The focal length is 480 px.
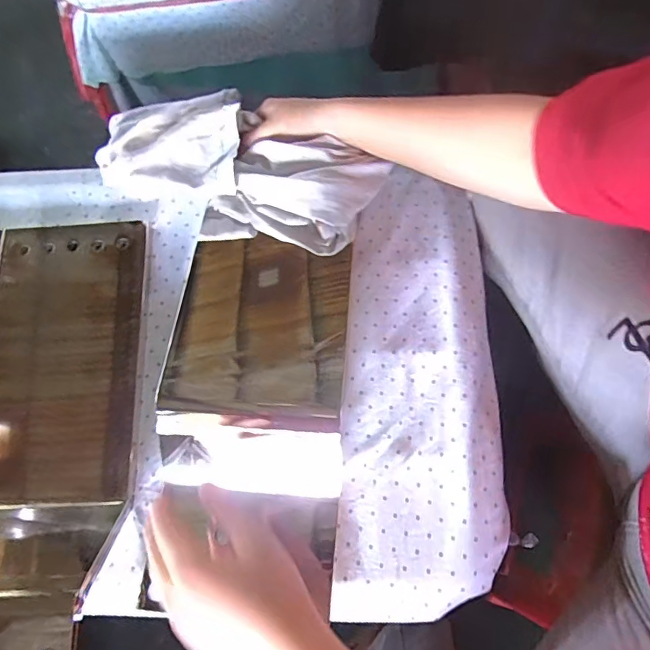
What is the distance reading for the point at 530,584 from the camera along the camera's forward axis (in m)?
0.559

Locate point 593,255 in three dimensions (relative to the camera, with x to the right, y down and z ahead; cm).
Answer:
(22.5, -5.8, 39.9)

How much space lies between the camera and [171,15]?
2.176ft

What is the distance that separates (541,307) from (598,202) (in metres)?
0.164

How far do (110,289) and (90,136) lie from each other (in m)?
0.846

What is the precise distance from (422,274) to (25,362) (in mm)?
379

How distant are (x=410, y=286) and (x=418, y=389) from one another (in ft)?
0.322

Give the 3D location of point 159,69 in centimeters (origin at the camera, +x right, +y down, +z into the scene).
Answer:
(-25.8, -39.8, 74.0)

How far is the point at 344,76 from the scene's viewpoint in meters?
0.757

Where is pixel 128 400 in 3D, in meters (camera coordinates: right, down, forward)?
(-0.182, 0.070, 0.440)

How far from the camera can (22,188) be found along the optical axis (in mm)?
514

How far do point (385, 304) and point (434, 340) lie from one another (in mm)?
56

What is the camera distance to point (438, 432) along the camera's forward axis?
407 millimetres

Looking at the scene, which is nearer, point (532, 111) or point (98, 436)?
point (532, 111)

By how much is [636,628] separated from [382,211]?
40.8 cm

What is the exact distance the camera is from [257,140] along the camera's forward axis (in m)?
0.445

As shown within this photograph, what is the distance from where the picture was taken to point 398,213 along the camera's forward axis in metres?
0.470

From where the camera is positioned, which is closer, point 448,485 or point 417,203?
point 448,485

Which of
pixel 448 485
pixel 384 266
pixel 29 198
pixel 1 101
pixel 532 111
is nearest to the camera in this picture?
pixel 532 111

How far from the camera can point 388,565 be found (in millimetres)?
377

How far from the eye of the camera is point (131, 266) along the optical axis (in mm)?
474

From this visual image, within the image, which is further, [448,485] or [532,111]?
[448,485]

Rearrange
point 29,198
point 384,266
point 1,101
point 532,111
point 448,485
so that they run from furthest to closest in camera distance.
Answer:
point 1,101 > point 29,198 > point 384,266 > point 448,485 > point 532,111
